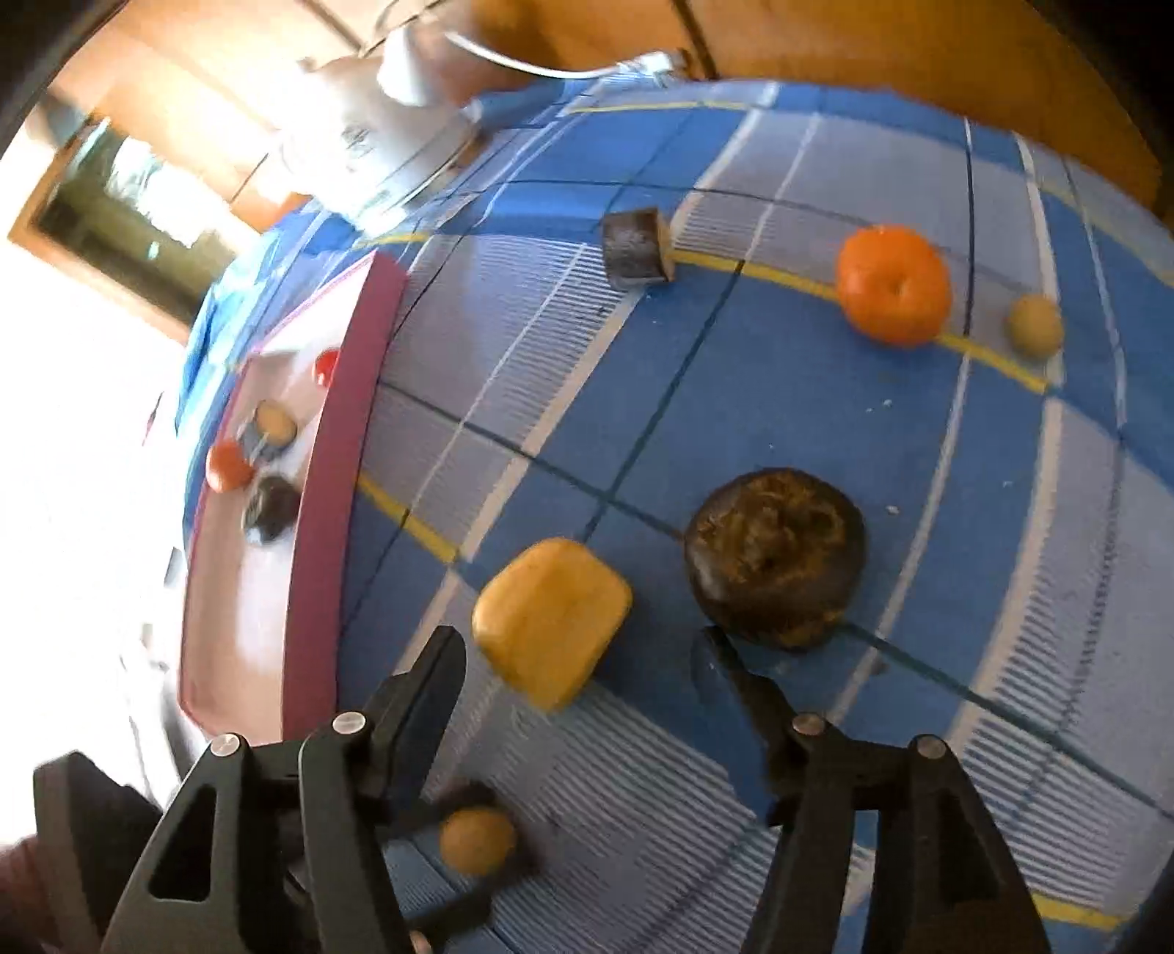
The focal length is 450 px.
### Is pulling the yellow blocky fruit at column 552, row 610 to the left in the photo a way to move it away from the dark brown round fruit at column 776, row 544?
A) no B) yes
B

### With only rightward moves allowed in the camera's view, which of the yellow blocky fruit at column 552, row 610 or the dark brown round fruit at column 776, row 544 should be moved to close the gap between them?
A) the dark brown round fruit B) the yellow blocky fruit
B

